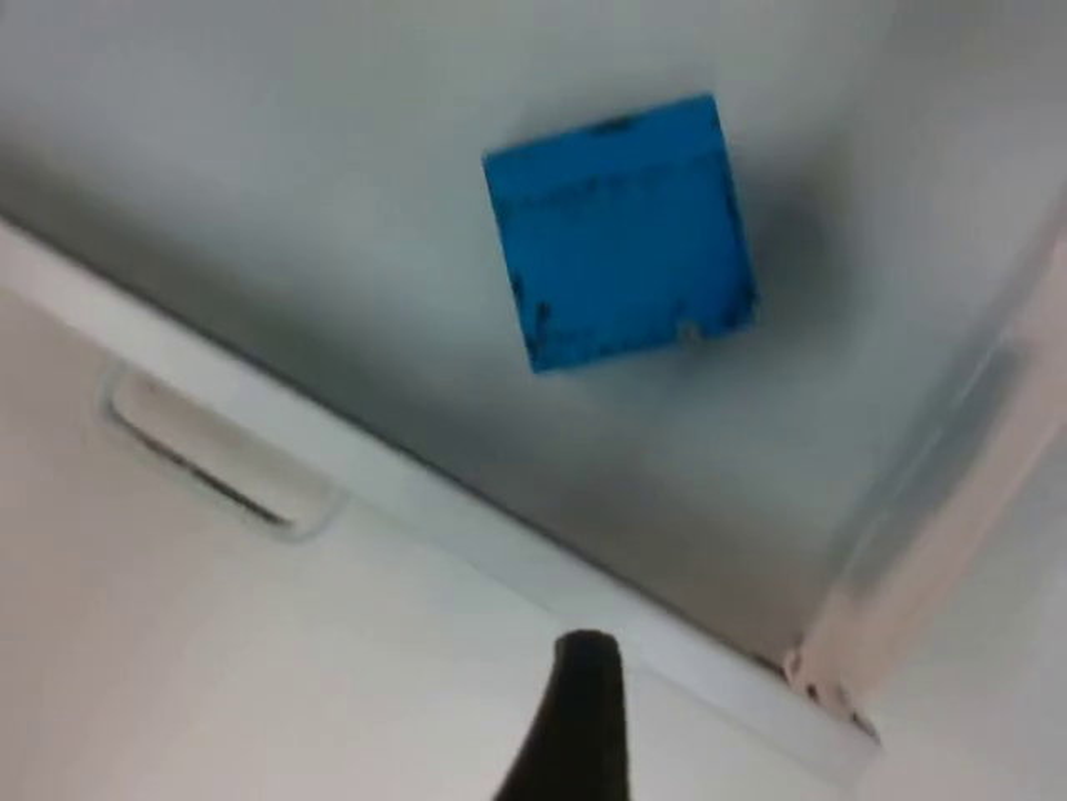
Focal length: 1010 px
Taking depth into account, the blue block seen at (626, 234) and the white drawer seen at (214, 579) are 14.5 cm apart.
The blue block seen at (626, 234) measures 5.1 cm across.
